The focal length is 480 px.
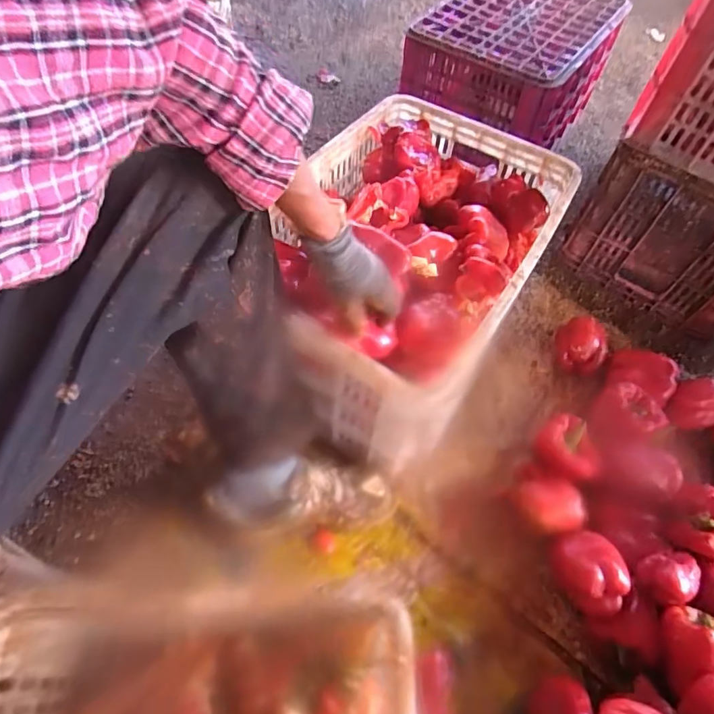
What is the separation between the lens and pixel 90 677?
1.618 ft

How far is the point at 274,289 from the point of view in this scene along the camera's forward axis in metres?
0.47

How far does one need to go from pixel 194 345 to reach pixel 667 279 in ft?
2.80

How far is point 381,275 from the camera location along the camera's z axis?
0.50 meters

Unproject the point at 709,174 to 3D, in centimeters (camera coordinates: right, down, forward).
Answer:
(56.0, -29.2, 75.8)

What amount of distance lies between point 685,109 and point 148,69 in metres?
0.81

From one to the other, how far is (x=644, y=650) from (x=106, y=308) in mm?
683

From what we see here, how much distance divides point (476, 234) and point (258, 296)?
1.164 feet

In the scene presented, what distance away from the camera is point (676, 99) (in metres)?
0.73

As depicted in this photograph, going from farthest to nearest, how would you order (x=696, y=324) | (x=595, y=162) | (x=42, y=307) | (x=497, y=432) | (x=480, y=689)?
(x=595, y=162) > (x=696, y=324) > (x=497, y=432) > (x=480, y=689) > (x=42, y=307)

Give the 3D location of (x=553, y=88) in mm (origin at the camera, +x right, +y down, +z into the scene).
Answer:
(369, -510, 895)

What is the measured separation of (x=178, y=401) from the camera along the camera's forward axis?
2.510 feet

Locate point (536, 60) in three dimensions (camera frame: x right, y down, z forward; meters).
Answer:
(0.354, -0.590, 0.937)

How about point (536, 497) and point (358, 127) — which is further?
point (358, 127)

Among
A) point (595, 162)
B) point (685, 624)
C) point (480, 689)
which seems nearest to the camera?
point (685, 624)

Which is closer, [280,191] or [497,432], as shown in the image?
[280,191]

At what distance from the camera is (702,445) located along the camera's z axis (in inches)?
30.87

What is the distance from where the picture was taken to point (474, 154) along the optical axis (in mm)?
806

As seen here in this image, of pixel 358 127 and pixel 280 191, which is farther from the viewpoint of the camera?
pixel 358 127

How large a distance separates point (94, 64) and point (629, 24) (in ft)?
7.19

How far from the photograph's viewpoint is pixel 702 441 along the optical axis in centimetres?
78.5

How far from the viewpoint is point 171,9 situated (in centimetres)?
24.5

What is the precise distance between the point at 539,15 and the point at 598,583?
3.907ft
